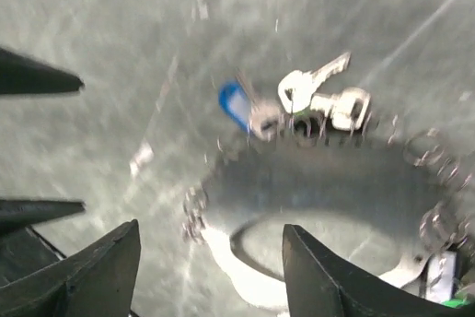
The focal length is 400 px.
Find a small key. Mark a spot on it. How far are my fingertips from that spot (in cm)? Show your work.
Where the fingertips would meet: pixel (211, 232), depth ≈ 14.9 cm
Small key: pixel (342, 107), depth ≈ 26.7 cm
Forward = object depth - fingertip depth = 26.7 - 14.9 = 11.8 cm
Right of the fingertips ≈ 8.3 cm
Down from the fingertips ≈ -6.8 cm
Total distance = √(forward² + right² + down²) = √(11.8² + 8.3² + (-6.8)²) = 15.9 cm
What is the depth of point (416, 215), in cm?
24.3
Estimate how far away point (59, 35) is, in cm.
40.8
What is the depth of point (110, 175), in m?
0.37
